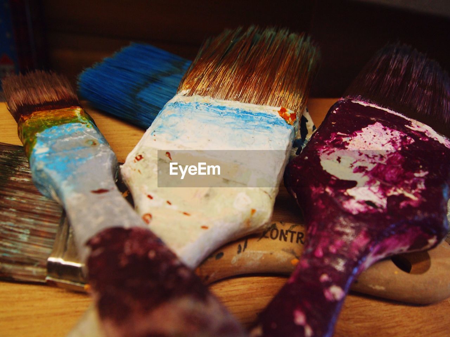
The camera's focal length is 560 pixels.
Tell me which of the paintbrush located at (223, 134) and the blue bristle paintbrush located at (146, 85) is more distant from the lens. It's the blue bristle paintbrush.
Tell me how far into the scene the spot at (426, 238) sits, measured from the camera. [mm] I'd say 233mm.
What distance is the spot at (3, 152) from the camera at? [mm] Approximately 283mm.
Now find how far the blue bristle paintbrush located at (146, 85) is from the spot at (426, 238). [mm] approx 183mm
